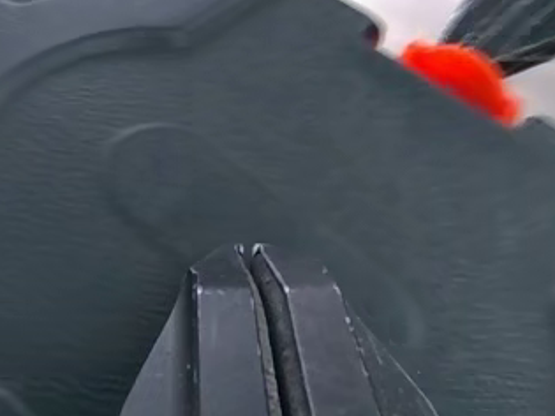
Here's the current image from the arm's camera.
Which lies at a shorter distance from the camera: the surface at (377, 309) or the surface at (120, 6)? Tell me briefly.
The surface at (377, 309) is the nearer one.
Say the depth of the surface at (67, 288). Tell me briefly.
Roughly 9.9 centimeters from the viewpoint.
What distance separates the surface at (231, 409) from the camera? Tell me briefly.
Maybe 6.1 centimeters.
what is distance of the surface at (80, 219) to the camera
Tell me briefly.
It's roughly 10.7 centimeters from the lens.
distance camera the surface at (88, 22)
Tell me briefly.
It's 13.6 centimeters away.
What's the distance from my viewpoint to the surface at (147, 110)? Tell me briefly.
12.5 centimeters from the camera.
